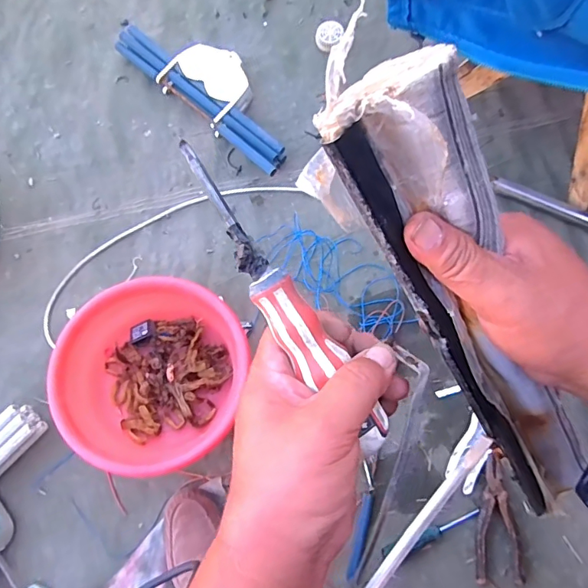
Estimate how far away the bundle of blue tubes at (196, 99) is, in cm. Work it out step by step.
Opposite edges: (118, 35), (280, 165)
True size ≈ 36.1 cm
Size in the image = √((280 − 118)² + (165 − 35)²) = 208 px
Focal length ≈ 460 px
Distance from the camera = focal length × true size / size in the image = 460 × 36.1 / 208 = 79.8 cm
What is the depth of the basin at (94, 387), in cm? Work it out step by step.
Opposite edges: (47, 372), (248, 372)
True size ≈ 28.8 cm
Size in the image = 248 − 47 = 201 px
Distance from the camera = focal length × true size / size in the image = 460 × 28.8 / 201 = 65.9 cm
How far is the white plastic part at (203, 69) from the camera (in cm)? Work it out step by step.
Opposite edges: (175, 55), (244, 110)
True size ≈ 15.2 cm
Size in the image = √((244 − 175)² + (110 − 55)²) = 88 px
Distance from the camera = focal length × true size / size in the image = 460 × 15.2 / 88 = 79.5 cm
